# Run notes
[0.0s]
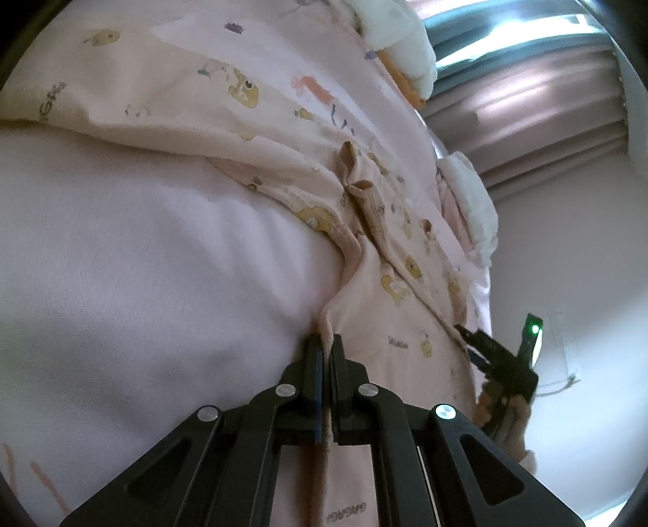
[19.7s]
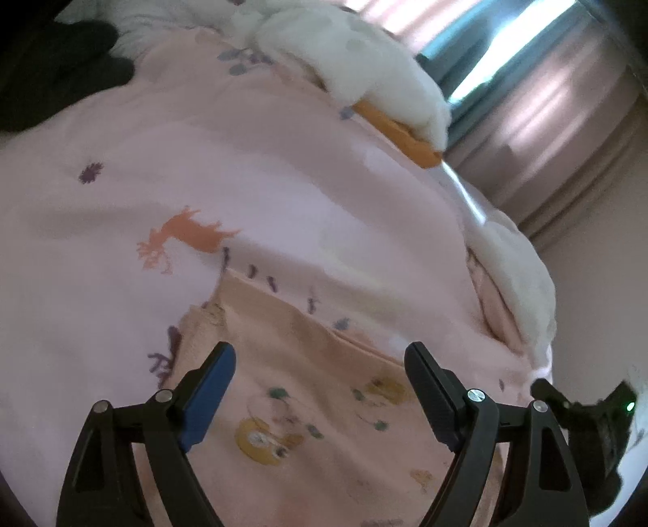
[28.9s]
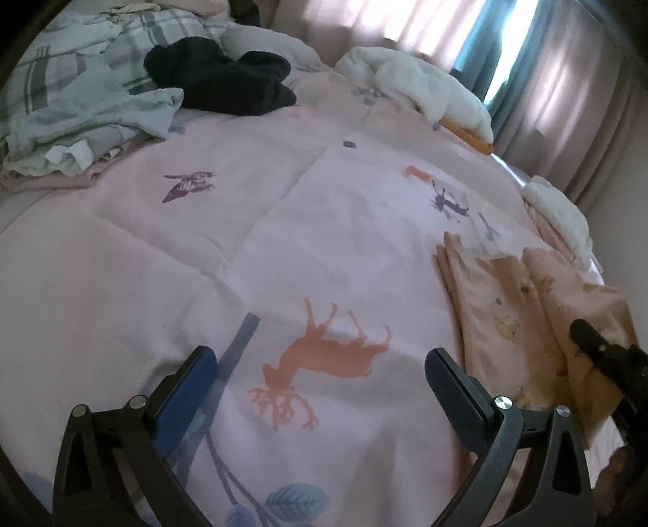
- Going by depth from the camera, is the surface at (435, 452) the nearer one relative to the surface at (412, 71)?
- Yes
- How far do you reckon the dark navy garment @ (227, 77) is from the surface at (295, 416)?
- 49.9 cm
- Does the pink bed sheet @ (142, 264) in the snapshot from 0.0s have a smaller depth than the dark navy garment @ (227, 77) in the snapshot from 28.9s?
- Yes
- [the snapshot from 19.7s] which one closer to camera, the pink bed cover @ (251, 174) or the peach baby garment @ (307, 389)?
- The peach baby garment
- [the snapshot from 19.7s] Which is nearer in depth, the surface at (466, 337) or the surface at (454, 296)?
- The surface at (466, 337)
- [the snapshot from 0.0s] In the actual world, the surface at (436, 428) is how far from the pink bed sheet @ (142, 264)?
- 9.4 cm
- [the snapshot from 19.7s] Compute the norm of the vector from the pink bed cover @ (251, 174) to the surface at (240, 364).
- 20.4 cm
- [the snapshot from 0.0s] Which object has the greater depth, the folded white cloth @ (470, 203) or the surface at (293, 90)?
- The folded white cloth @ (470, 203)
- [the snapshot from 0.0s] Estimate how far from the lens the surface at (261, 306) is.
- 8.3 cm
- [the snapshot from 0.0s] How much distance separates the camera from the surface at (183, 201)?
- 6.9 cm
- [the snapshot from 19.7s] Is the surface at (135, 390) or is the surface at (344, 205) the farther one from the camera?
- The surface at (344, 205)
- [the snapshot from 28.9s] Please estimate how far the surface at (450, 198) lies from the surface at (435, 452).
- 38.2 cm
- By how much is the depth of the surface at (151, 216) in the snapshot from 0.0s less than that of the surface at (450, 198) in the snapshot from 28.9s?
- 31.0 cm
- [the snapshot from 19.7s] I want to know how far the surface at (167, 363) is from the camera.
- 11.5 cm
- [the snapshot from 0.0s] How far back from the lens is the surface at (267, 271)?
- 9.0 cm
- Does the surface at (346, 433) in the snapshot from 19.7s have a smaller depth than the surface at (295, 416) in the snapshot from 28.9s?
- No
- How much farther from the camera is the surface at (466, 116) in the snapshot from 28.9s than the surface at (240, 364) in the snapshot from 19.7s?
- 40.9 cm
